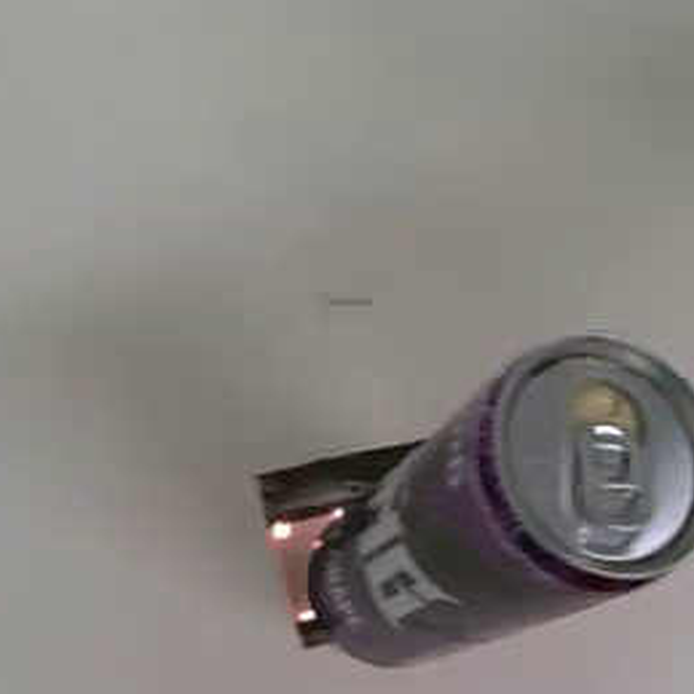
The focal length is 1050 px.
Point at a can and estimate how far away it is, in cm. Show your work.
Position in the image: (566, 486)
Endpoints: (440, 433), (593, 605)
Size in the image = √((593 - 440)² + (605 - 433)²) = 230 px
Actual size ≈ 5.2 cm
Depth = focal length · actual size / size in the image = 1050 · 5.2 / 230 = 23.7 cm
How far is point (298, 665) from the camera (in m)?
0.342
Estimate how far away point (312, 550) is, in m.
0.353
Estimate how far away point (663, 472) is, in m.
0.227
